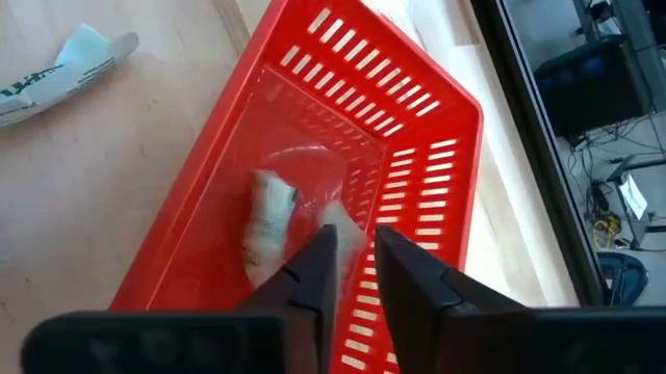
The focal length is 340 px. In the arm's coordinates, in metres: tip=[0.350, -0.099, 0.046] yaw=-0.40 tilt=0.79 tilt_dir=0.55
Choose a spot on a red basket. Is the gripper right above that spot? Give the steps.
Red basket: at (343, 113)
Where the gripper would land: (292, 251)
Gap right in the picture ~ 0.028 m
Gap up in the picture ~ 0.076 m
Picture right, in the arm's axes = (cos(yaw), sin(yaw)) = (cos(-0.40), sin(-0.40)) = (0.921, -0.389)
Picture up, in the arm's axes = (-sin(yaw), cos(yaw)) = (0.389, 0.921)
Move = gap right * picture right + gap up * picture up = 0.028 * (0.921, -0.389) + 0.076 * (0.389, 0.921) = (0.055, 0.059) m
New position = tip + move = (0.350, -0.099) + (0.055, 0.059) = (0.405, -0.040) m
Length of the move = sqrt(0.055**2 + 0.059**2) = 0.081 m
Lined up (within 0.02 m)? 0.081 >= 0.02, so no
